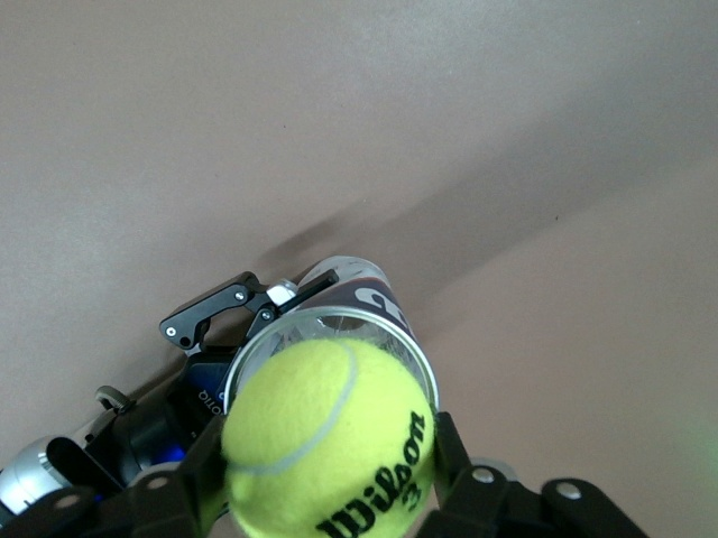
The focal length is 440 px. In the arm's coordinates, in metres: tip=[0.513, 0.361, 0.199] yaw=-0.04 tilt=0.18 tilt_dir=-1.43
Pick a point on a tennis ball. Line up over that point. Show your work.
Tennis ball: pixel (328, 434)
Spot straight below the gripper: (337, 273)
Error right in the image ≈ 0.001 m
Error up in the image ≈ 0.029 m (measured parallel to the ground, though from here the point appears below the landing spot)
Image right, in the arm's axes = (cos(yaw), sin(yaw)) = (cos(-0.04), sin(-0.04)) = (0.999, -0.040)
Image up, in the arm's axes = (-sin(yaw), cos(yaw)) = (0.040, 0.999)
Move = error right × image right + error up × image up = 0.001 × (0.999, -0.040) + 0.029 × (0.040, 0.999) = (0.002, 0.029) m
Goal = tip + move = (0.513, 0.361) + (0.002, 0.029) = (0.515, 0.390) m
Length of the move = √(0.002² + 0.029²) = 0.029 m
Already lined up (within 0.02 m)? 0.029 ≥ 0.02, so no
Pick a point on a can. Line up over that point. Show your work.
Can: pixel (360, 308)
Spot straight below the gripper: (337, 273)
Error right in the image ≈ 0.012 m
Error up in the image ≈ 0.041 m (measured parallel to the ground, though from here the point appears below the landing spot)
Image right, in the arm's axes = (cos(yaw), sin(yaw)) = (cos(-0.04), sin(-0.04)) = (0.999, -0.040)
Image up, in the arm's axes = (-sin(yaw), cos(yaw)) = (0.040, 0.999)
Move = error right × image right + error up × image up = 0.012 × (0.999, -0.040) + 0.041 × (0.040, 0.999) = (0.014, 0.040) m
Goal = tip + move = (0.513, 0.361) + (0.014, 0.040) = (0.527, 0.401) m
Length of the move = √(0.014² + 0.040²) = 0.042 m
Already lined up (within 0.02 m)? 0.042 ≥ 0.02, so no
